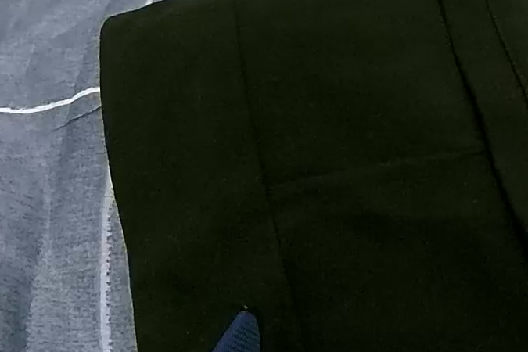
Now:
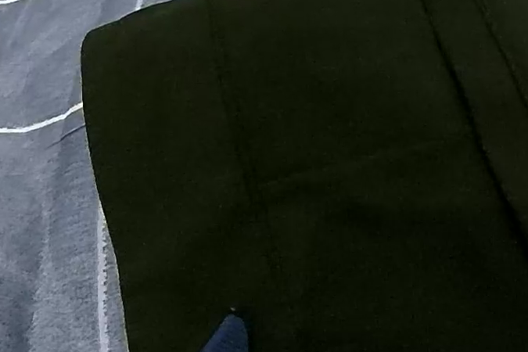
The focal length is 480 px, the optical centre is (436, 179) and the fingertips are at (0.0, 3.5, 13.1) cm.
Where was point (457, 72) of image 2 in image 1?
[471, 87]
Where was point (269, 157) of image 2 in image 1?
[283, 159]
